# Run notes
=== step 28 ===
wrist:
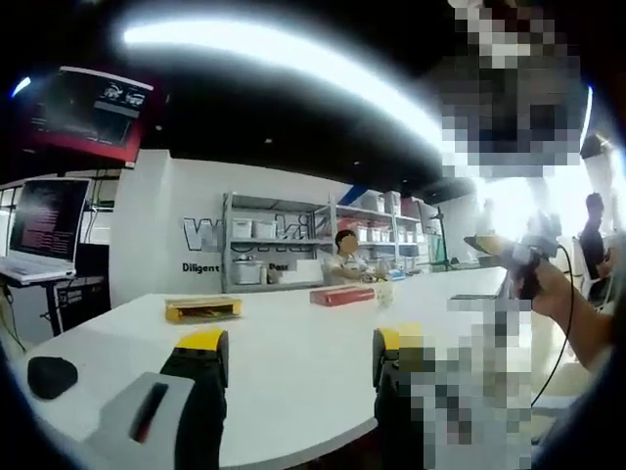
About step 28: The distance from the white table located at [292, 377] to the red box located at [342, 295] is 0.57 metres.
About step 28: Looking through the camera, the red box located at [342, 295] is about 0.79 metres away.
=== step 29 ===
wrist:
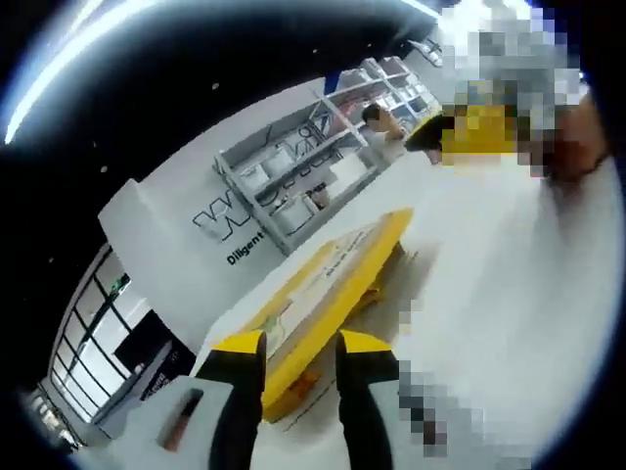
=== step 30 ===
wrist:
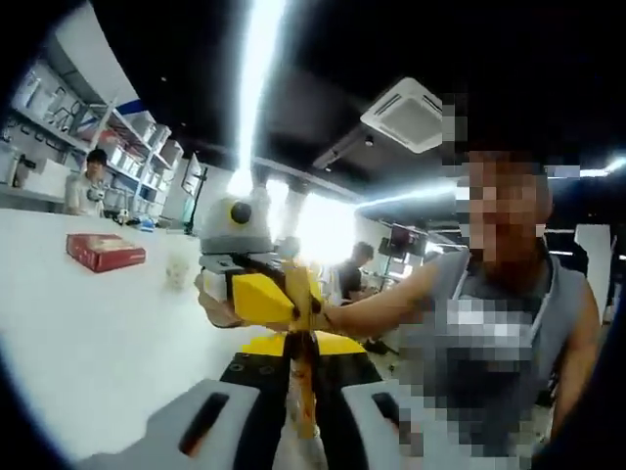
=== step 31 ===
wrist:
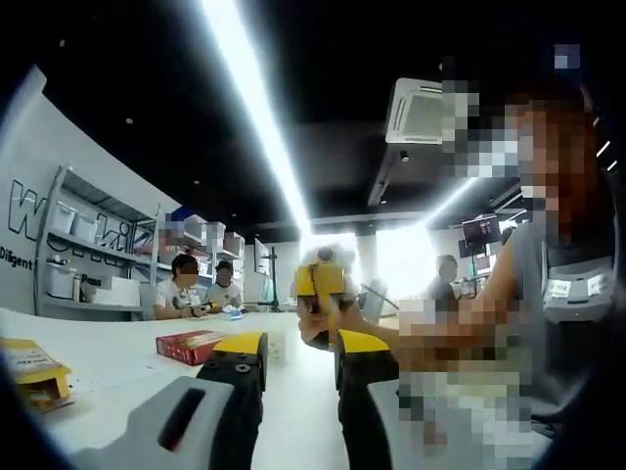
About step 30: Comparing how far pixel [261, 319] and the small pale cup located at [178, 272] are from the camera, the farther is the small pale cup located at [178, 272].
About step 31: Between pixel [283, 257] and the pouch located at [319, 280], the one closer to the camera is the pouch located at [319, 280].
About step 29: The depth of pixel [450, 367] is 0.09 metres.
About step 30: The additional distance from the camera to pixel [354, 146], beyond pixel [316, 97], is 0.95 metres.
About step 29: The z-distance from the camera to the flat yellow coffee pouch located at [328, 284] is 0.21 metres.
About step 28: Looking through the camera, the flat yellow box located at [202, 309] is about 0.56 metres away.
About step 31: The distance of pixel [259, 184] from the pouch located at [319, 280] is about 3.34 metres.
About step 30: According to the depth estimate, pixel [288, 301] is 0.11 metres from the camera.
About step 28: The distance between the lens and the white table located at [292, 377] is 0.25 metres.
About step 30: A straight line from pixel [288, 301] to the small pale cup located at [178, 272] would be 0.45 metres long.
